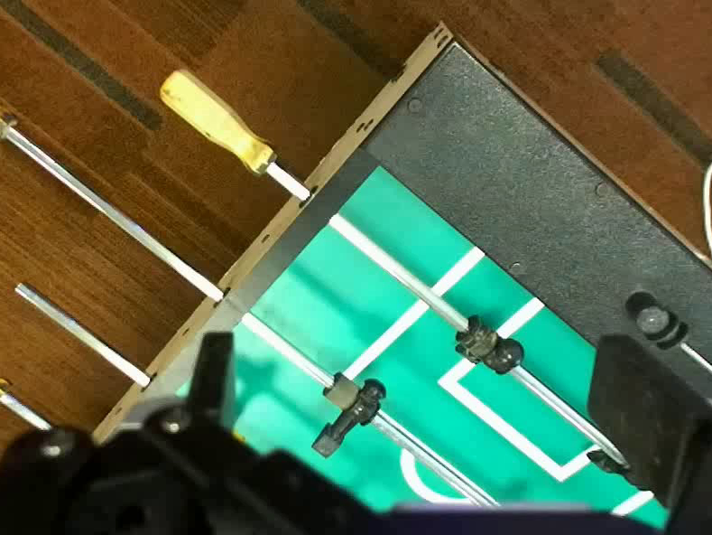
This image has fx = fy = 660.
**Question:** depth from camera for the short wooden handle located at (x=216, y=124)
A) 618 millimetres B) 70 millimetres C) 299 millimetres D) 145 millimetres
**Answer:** A) 618 millimetres

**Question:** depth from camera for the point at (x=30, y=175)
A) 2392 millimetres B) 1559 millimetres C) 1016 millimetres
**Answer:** B) 1559 millimetres

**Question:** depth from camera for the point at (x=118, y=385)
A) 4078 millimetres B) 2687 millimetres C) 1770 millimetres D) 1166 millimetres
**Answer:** C) 1770 millimetres

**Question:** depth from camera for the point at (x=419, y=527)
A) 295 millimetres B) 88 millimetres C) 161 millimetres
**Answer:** B) 88 millimetres

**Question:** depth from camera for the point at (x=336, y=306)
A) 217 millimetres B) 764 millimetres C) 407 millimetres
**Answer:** B) 764 millimetres

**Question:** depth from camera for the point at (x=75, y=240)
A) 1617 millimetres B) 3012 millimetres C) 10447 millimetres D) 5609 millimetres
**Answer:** A) 1617 millimetres

